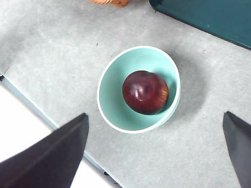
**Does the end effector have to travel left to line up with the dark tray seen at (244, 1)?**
nope

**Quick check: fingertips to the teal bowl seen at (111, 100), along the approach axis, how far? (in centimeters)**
21.0cm

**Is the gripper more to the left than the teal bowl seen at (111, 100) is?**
nope

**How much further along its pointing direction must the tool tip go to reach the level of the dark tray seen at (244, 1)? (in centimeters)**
28.2cm

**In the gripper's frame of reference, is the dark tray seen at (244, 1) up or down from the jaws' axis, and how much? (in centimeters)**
up 1.9cm

